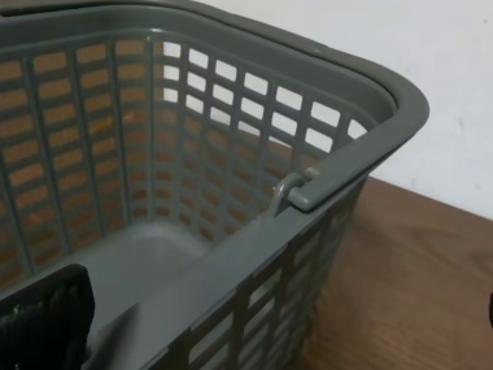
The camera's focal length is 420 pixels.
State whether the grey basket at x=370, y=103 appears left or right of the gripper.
right
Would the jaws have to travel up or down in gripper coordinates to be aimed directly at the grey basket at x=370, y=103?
down
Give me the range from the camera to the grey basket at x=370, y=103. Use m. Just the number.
0.284
